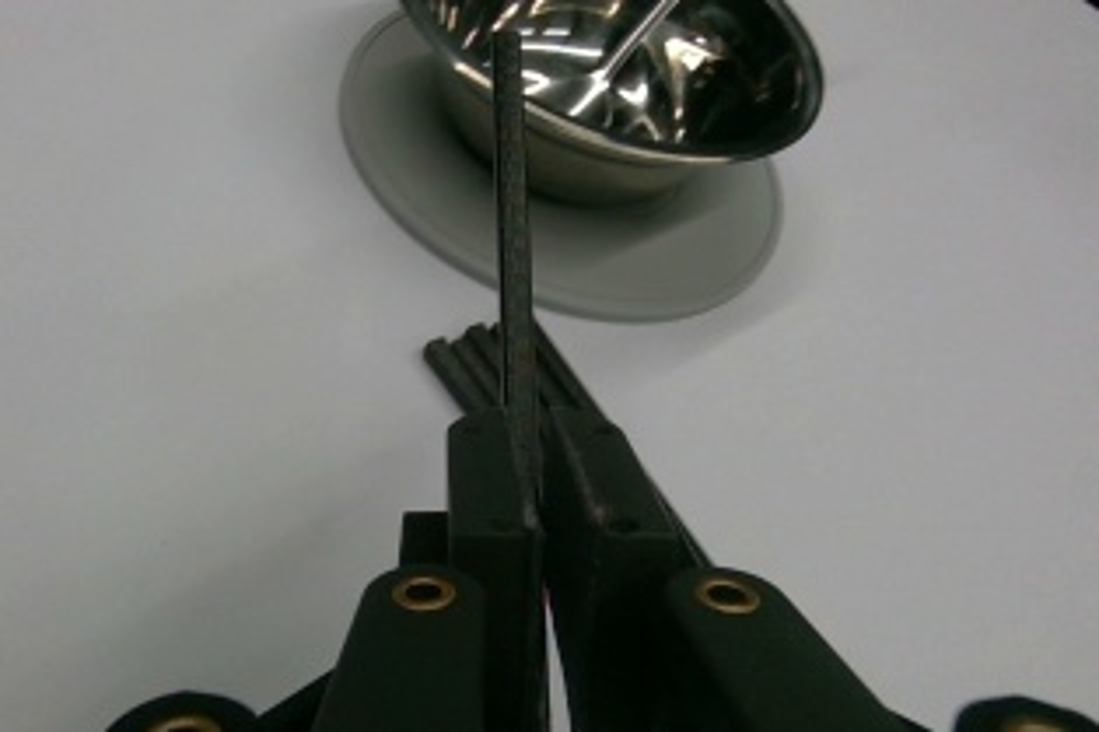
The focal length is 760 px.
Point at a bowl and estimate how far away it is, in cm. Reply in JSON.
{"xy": [670, 85], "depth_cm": 26.2}
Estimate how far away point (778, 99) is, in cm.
23.2
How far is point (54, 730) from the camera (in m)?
0.141
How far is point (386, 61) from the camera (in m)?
0.258
